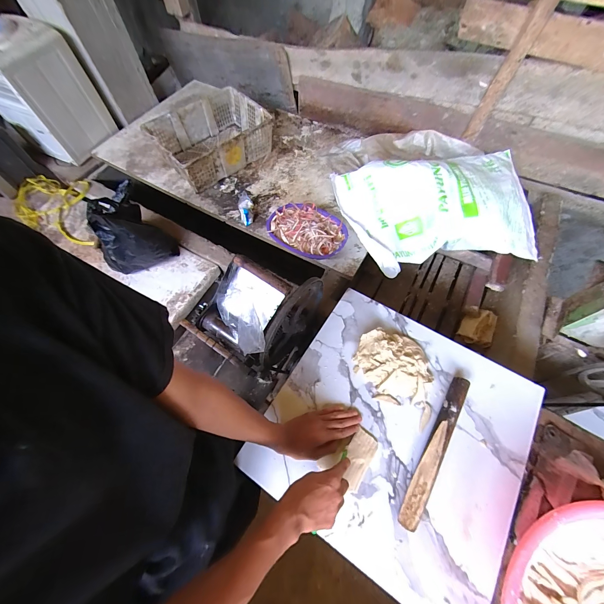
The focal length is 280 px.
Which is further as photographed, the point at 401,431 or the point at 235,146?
the point at 235,146

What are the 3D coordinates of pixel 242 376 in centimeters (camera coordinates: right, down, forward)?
(-18.6, 23.4, 86.4)

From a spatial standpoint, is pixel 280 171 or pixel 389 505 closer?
pixel 389 505

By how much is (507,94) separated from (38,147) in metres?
2.02

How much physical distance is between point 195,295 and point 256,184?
0.56 m

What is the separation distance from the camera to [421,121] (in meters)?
1.28

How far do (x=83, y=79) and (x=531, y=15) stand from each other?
1607 mm

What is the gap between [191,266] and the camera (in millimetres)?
1060

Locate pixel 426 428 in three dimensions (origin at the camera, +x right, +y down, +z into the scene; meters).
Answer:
(0.261, 0.266, 0.583)

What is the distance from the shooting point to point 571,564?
488 millimetres

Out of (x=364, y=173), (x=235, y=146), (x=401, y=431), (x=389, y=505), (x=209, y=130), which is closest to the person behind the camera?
(x=389, y=505)

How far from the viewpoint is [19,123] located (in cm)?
115.3

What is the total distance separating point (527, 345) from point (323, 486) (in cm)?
81.2

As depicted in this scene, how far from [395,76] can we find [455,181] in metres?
0.65

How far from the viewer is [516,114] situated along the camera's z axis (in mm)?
1127

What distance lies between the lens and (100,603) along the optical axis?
250mm

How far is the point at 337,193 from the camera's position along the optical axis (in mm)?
1047

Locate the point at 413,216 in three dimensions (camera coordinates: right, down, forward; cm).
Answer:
(39.8, -30.4, 98.9)

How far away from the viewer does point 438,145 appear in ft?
4.14

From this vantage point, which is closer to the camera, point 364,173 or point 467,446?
point 467,446

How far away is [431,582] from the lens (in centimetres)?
48.1

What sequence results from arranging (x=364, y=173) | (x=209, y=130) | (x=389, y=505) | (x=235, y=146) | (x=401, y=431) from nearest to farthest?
(x=389, y=505), (x=401, y=431), (x=364, y=173), (x=235, y=146), (x=209, y=130)

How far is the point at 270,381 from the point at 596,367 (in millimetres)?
908
